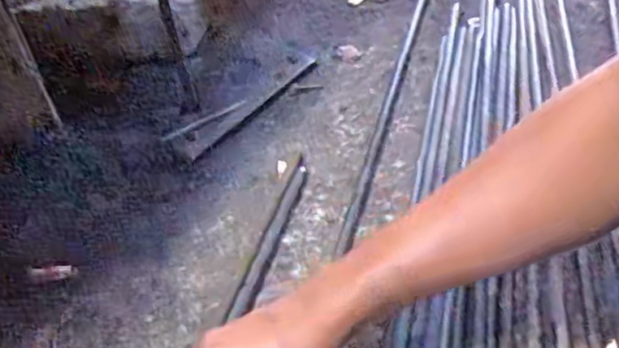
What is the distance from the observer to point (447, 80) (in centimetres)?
69.4

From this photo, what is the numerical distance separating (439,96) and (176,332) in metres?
0.375

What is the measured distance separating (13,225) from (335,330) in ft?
1.098

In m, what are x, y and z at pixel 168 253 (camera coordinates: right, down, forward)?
(-0.131, 0.073, 0.568)

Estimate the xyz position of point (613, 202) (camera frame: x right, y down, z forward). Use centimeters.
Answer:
(17.6, 1.7, 35.5)

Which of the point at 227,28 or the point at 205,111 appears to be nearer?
the point at 205,111

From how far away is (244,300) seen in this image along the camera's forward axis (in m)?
0.527

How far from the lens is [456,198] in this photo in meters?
0.386

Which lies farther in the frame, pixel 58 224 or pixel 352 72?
pixel 352 72

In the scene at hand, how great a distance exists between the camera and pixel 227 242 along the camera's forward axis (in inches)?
22.92

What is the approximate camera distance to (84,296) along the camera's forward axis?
1.748 feet

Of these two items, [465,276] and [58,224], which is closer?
[465,276]

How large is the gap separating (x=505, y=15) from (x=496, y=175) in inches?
19.14

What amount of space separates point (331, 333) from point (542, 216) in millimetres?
148

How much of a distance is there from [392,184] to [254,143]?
15.7 cm

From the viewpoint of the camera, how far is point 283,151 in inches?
25.82

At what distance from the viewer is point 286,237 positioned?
57.1 cm

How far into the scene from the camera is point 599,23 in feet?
2.609

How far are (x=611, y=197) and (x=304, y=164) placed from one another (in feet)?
1.104

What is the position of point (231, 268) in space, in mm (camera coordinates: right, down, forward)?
(-71, 87, 562)

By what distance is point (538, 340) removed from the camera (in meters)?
0.477

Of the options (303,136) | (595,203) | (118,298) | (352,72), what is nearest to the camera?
(595,203)

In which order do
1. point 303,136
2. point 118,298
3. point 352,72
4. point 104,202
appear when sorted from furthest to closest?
point 352,72 → point 303,136 → point 104,202 → point 118,298
